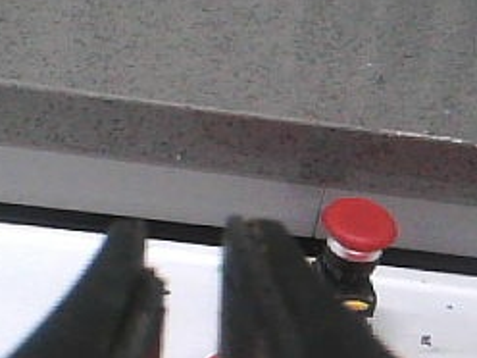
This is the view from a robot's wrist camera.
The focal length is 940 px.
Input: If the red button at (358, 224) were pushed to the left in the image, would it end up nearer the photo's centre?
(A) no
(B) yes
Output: B
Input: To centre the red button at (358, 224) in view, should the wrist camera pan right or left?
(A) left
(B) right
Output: B
